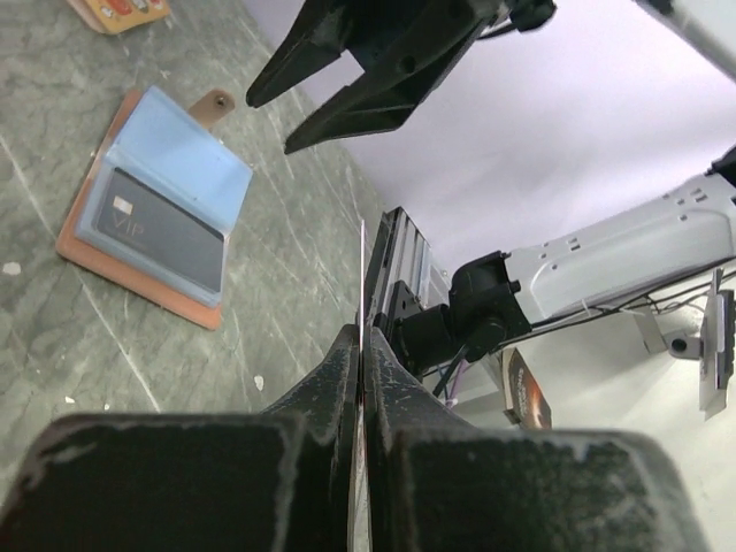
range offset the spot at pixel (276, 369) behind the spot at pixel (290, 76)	8 cm
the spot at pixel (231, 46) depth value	49 cm
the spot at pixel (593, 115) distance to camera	62 cm
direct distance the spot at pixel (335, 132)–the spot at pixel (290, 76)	4 cm
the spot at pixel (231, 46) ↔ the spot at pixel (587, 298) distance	45 cm
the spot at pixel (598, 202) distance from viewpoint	70 cm
